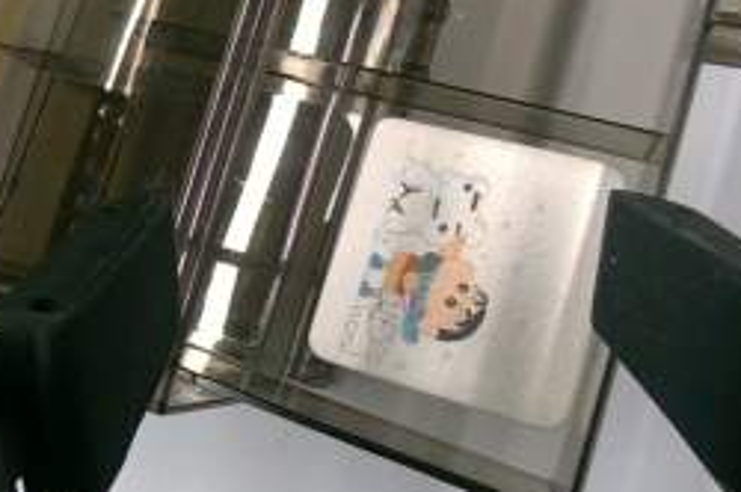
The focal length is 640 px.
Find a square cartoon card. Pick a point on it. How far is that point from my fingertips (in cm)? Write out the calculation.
Where the fingertips would meet: at (405, 265), depth ≈ 11.2 cm
Square cartoon card: at (454, 309), depth ≈ 13.8 cm
Ahead = object depth - fingertip depth = 13.8 - 11.2 = 2.6 cm
Right of the fingertips ≈ 1.3 cm
Down from the fingertips ≈ 1.1 cm
Distance = √(ahead² + right² + down²) = √(2.6² + 1.3² + 1.1²) = 3.1 cm
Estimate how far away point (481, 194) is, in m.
0.141
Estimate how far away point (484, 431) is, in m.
0.136
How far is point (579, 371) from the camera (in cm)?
12.8
